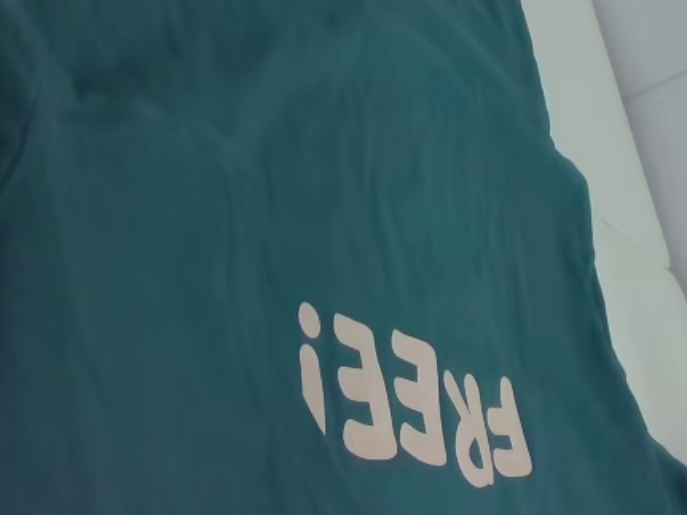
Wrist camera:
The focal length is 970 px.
Estimate the camera's range to the point at (639, 324).
Roughly 706 millimetres.

Okay, the point at (102, 310) versus the point at (145, 72): which one's closer to the camera?
It's the point at (102, 310).

How far is the point at (353, 442) from where the picture was taken?
The point at (353, 442) sits about 342 millimetres away.

